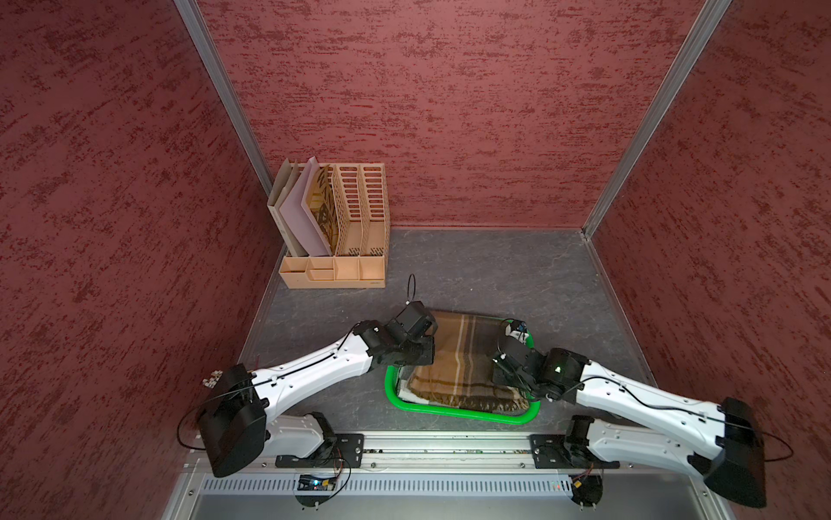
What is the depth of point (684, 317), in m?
0.816
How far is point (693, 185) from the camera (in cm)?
79.1
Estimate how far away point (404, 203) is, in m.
1.179
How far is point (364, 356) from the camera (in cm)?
52.8
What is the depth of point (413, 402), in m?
0.754
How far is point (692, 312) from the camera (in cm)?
79.3
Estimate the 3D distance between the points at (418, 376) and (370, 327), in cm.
23.7
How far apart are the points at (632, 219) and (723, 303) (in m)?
0.391
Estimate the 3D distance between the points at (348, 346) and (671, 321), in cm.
86.7
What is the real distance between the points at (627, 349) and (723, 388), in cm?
25.2
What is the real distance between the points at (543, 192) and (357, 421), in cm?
95.7
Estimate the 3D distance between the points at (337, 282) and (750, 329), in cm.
103.7
